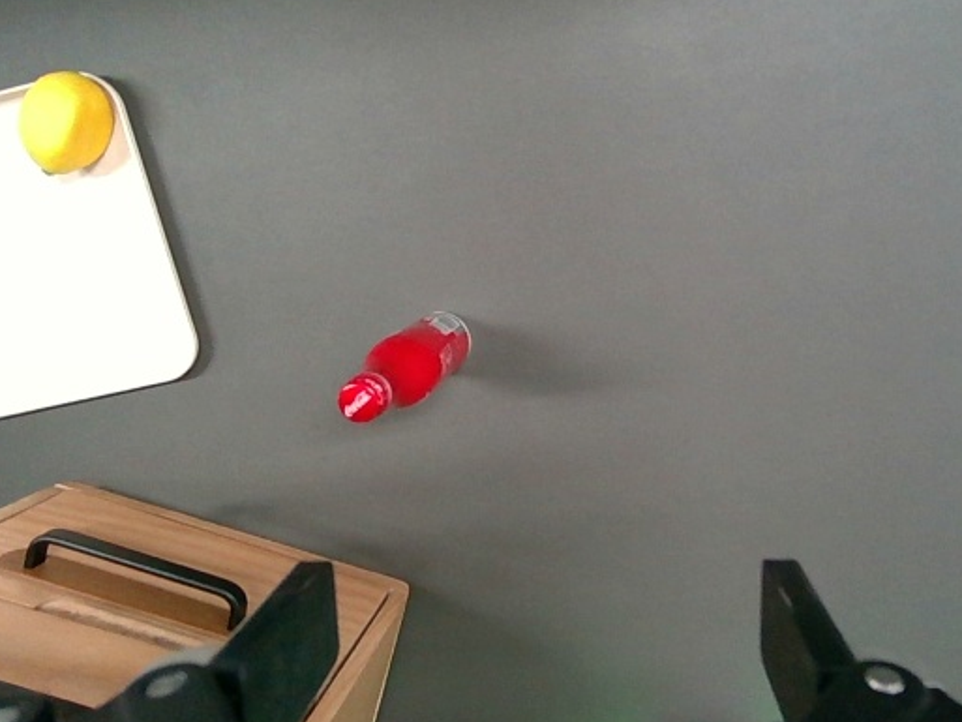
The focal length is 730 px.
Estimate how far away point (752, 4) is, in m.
0.558
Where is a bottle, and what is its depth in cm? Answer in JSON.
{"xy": [417, 357], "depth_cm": 49.2}
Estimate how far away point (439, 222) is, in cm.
60.0
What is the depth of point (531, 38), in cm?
57.2
